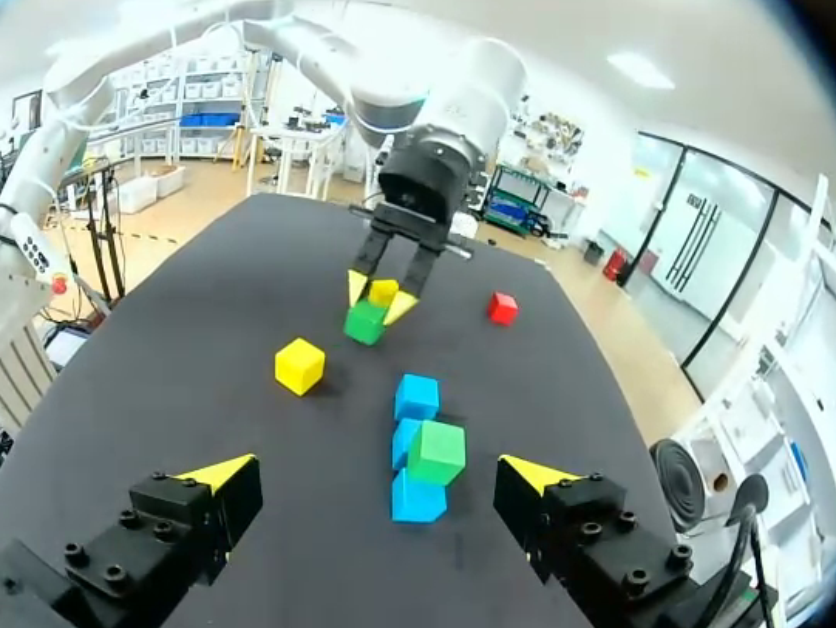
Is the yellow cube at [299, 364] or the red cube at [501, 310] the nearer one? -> The yellow cube, by the look of it.
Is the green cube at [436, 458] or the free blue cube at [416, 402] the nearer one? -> The green cube, by the look of it.
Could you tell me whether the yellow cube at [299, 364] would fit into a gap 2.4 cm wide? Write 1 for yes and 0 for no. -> 0
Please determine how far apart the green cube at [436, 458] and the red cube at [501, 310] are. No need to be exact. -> Looks like 0.30 m.
